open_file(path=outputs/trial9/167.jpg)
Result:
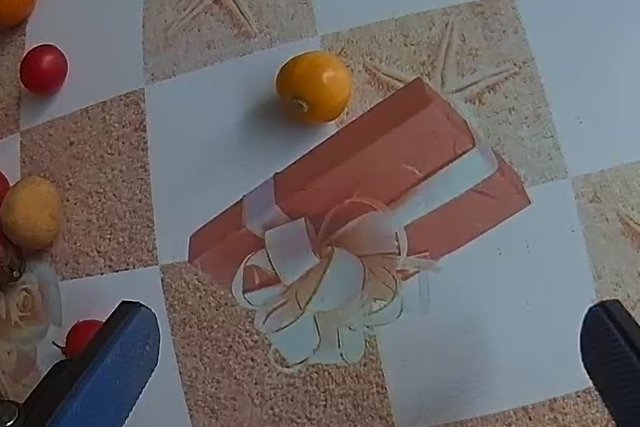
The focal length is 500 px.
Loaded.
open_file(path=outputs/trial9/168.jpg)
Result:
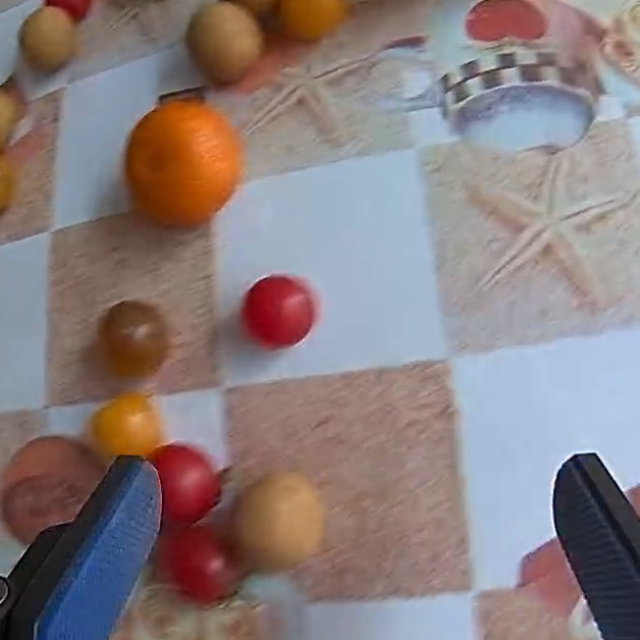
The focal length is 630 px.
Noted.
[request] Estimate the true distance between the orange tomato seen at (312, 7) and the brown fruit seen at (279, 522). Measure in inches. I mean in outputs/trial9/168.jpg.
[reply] approx. 6.1 in
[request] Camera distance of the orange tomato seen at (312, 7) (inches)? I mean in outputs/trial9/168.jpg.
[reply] approx. 7.3 in
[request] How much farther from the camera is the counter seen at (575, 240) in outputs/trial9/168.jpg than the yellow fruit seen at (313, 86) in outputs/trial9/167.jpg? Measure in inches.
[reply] 1.1 in
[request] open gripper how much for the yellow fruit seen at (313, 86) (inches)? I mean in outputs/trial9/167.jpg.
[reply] approx. 0.9 in
